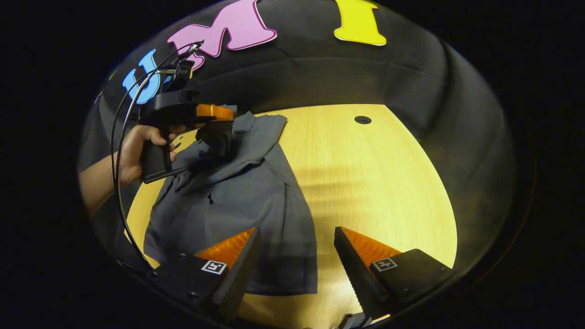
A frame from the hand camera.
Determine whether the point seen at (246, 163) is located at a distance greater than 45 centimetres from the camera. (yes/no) No.
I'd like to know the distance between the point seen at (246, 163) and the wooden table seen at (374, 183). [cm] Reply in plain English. The Euclidean distance from the point seen at (246, 163) to the wooden table seen at (374, 183) measures 27.8 centimetres.
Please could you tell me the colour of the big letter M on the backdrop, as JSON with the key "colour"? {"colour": "pink"}
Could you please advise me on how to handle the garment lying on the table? Pinch the fabric gently by an edge and lift it slowly so that it doesn't bunch up or snag.
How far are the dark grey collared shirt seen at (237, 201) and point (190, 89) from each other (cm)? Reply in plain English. The actual distance between the dark grey collared shirt seen at (237, 201) and point (190, 89) is close to 51.7 centimetres.
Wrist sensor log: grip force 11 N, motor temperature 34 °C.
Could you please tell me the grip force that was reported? 11 N
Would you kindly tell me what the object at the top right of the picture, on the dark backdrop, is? It is a large decorative letter I.
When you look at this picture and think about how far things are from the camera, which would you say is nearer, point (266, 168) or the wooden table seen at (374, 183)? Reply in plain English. Of point (266, 168) and the wooden table seen at (374, 183), the shallower in depth is the wooden table seen at (374, 183).
